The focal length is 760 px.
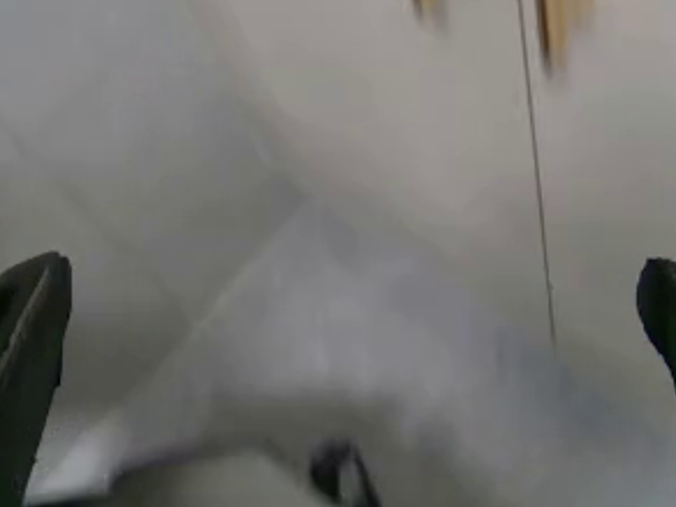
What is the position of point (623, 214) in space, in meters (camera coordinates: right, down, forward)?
(0.155, -0.021, 0.420)

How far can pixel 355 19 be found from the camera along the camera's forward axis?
0.488 meters

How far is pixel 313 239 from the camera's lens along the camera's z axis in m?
1.051

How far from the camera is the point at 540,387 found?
2.772ft

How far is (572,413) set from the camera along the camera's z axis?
32.12 inches

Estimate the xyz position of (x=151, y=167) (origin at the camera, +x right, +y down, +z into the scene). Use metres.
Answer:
(-0.201, -0.091, 0.811)

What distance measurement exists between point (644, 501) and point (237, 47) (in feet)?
1.926

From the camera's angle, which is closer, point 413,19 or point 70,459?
point 413,19

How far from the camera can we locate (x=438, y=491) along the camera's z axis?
82.8 cm

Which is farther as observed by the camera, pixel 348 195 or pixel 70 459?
pixel 70 459

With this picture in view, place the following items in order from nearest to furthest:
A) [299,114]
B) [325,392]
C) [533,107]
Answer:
1. [533,107]
2. [299,114]
3. [325,392]

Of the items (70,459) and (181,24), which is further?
(70,459)

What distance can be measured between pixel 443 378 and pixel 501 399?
73mm

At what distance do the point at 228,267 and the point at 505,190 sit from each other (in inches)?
21.24

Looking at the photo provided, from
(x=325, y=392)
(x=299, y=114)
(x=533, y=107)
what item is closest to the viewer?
(x=533, y=107)

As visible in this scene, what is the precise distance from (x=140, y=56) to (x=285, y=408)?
0.457 metres

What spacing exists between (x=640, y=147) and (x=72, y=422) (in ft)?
2.598

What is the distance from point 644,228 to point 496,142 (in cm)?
10.1

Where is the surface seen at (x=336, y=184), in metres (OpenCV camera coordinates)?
(-0.002, -0.069, 0.771)

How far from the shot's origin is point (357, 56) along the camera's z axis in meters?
0.521

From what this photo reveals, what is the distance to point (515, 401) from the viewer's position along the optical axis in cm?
84.7

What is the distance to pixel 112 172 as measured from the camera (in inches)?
30.75

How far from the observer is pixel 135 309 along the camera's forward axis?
907 mm
